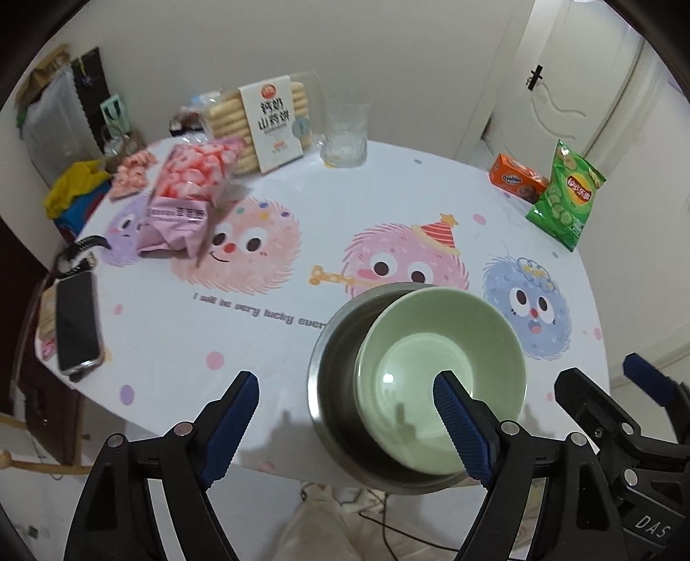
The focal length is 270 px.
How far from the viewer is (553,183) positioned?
1.139ft

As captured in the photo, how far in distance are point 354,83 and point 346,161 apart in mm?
690

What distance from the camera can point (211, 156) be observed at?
25.9 centimetres

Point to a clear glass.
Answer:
(345, 134)

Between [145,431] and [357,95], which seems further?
[357,95]

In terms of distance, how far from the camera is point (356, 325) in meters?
0.234

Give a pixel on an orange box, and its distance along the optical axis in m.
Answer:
(517,177), 0.395 m

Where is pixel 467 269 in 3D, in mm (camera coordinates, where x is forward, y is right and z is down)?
(328, 160, -45)

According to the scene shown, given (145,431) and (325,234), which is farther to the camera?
(325,234)

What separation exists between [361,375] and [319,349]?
0.067 meters

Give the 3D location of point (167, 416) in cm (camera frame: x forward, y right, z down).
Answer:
(21.4, -18.7, 11.8)

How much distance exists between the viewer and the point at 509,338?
158mm

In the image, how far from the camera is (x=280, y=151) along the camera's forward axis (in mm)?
366

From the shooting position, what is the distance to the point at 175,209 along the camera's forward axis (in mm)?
258

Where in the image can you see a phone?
(78, 323)

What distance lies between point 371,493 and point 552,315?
79.6 cm

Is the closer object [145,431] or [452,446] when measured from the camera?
[452,446]

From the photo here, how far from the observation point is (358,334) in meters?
0.240

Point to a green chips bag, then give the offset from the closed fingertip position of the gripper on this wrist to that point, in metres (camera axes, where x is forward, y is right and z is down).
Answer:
(564,198), offset (0.204, 0.396, -0.225)

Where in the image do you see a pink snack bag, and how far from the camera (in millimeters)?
[181,203], 253 millimeters

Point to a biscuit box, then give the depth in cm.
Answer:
[271,125], 32.4 cm

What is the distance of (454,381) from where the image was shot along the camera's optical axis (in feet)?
0.332

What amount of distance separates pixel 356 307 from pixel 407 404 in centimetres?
9.1
